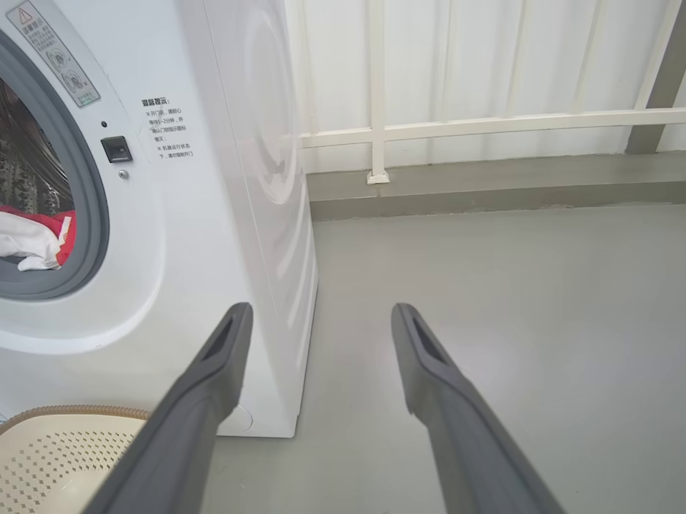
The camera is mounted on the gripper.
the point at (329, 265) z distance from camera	95.6 centimeters.
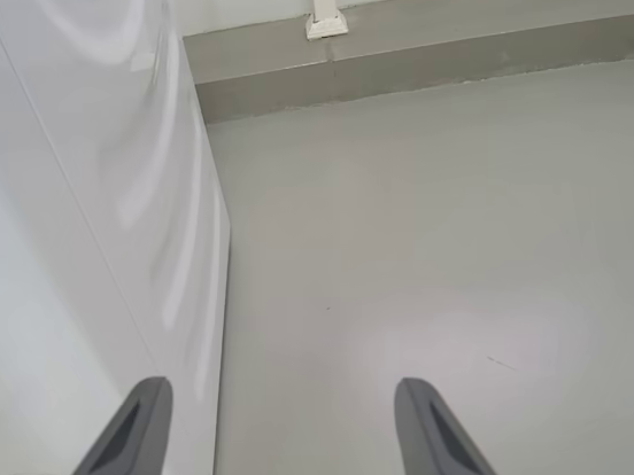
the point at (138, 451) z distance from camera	7.9 centimeters.
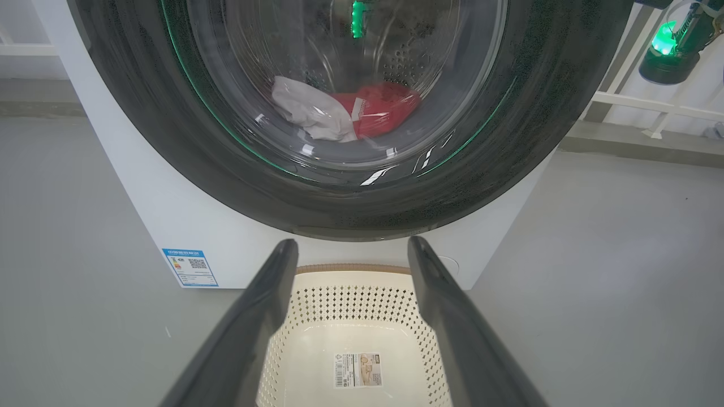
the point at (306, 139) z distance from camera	37.7 centimeters.
